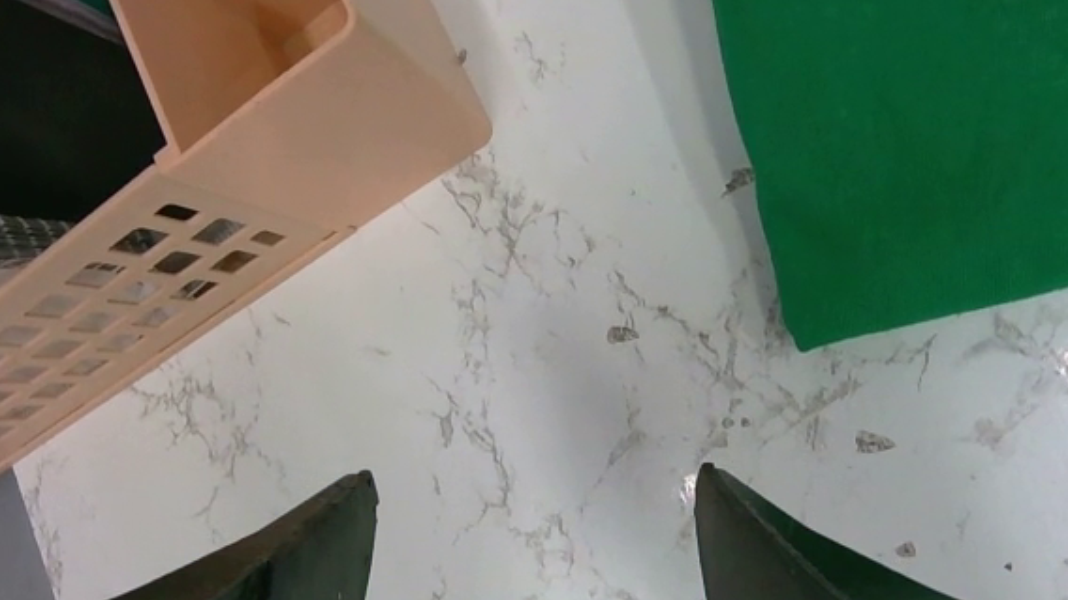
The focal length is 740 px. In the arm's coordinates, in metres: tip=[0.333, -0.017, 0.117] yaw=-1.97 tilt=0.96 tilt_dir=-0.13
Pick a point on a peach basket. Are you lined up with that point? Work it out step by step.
Peach basket: at (267, 113)
Spot straight below the gripper: (647, 461)
Gap right in the image ≈ -0.079 m
Gap up in the image ≈ 0.095 m
Image right, in the arm's axes = (cos(yaw), sin(yaw)) = (cos(-1.97), sin(-1.97)) = (-0.389, -0.921)
Image up, in the arm's axes = (-sin(yaw), cos(yaw)) = (0.921, -0.389)
Move = gap right × image right + gap up × image up = -0.079 × (-0.389, -0.921) + 0.095 × (0.921, -0.389) = (0.118, 0.036) m
Goal = tip + move = (0.333, -0.017) + (0.118, 0.036) = (0.451, 0.019) m
Length of the move = √(0.118² + 0.036²) = 0.123 m
Lined up (within 0.02 m)? 0.123 ≥ 0.02, so no
